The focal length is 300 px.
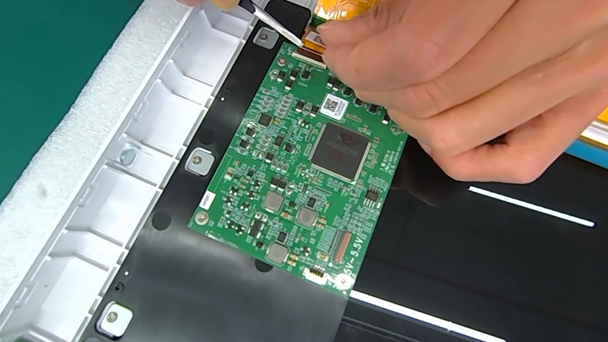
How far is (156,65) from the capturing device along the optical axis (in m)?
0.131

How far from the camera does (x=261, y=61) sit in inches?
5.74

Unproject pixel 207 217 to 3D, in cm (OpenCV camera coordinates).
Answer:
(-3.9, 1.9, 12.2)

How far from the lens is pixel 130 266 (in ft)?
0.396

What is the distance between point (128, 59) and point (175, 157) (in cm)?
6.2

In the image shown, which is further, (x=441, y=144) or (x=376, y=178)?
(x=376, y=178)

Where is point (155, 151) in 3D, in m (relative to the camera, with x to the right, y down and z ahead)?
(-0.069, -0.009, 0.140)

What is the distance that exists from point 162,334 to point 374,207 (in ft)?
0.319

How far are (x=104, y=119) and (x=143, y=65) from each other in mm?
33

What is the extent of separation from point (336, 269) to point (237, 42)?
0.391 ft

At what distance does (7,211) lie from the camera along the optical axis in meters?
0.133

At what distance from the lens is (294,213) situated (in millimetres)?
123

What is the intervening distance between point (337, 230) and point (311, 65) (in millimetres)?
76

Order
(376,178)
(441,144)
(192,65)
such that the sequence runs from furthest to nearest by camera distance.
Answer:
1. (192,65)
2. (376,178)
3. (441,144)

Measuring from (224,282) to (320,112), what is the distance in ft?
0.272

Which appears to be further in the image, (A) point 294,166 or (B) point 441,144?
(A) point 294,166

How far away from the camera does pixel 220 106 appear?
0.139 metres

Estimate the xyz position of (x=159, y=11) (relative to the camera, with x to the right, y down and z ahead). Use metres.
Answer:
(-0.078, -0.086, 0.161)

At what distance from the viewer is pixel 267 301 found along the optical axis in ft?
0.391

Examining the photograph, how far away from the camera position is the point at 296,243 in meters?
0.120

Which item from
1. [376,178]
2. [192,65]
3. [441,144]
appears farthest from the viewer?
[192,65]

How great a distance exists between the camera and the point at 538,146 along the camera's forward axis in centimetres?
9.8

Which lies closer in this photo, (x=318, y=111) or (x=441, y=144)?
(x=441, y=144)
